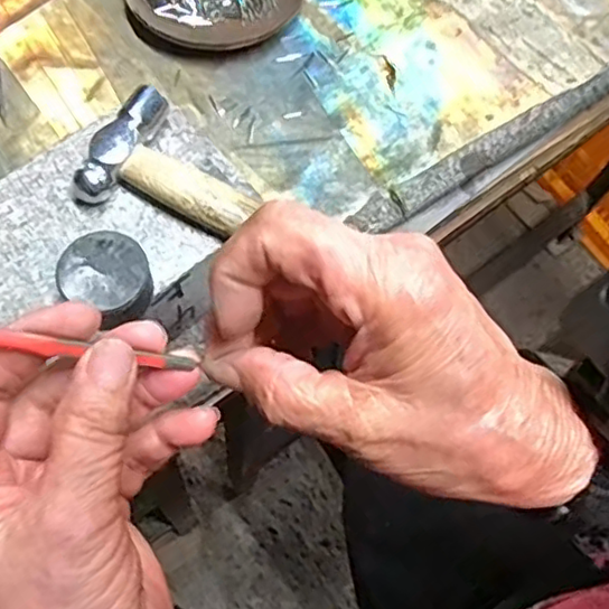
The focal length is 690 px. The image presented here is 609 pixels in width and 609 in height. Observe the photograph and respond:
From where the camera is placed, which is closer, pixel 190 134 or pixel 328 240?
pixel 328 240

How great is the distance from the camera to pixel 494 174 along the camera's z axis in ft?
1.356

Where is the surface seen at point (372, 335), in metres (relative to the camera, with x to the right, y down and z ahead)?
(0.018, 0.008, 0.191)

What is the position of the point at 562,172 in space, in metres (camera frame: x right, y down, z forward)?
(0.376, -0.193, 1.042)

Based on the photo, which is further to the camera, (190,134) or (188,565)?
(188,565)

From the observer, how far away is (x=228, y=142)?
40.6cm

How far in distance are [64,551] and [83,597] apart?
1.3cm

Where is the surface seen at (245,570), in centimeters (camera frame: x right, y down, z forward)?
(-7.1, 31.5, 81.9)

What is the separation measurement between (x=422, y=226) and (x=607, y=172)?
2.048 feet

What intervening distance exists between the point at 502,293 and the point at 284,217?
88.6 cm

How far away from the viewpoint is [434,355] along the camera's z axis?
19.0 centimetres

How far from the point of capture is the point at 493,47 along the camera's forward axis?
0.453 meters

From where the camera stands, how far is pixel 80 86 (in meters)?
0.407

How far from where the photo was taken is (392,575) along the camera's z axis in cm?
42.4

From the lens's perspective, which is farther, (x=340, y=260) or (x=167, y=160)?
(x=167, y=160)

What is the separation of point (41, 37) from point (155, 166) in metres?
0.176

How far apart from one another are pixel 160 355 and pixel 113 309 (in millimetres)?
65

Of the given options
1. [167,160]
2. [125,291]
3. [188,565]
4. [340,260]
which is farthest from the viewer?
[188,565]

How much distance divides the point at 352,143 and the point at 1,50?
0.730 feet

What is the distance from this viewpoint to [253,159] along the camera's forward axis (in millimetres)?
402

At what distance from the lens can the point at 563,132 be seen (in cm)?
43.3

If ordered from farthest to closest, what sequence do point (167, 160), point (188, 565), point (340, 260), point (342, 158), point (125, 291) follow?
point (188, 565) → point (342, 158) → point (167, 160) → point (125, 291) → point (340, 260)

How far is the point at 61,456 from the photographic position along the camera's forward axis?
0.185 metres
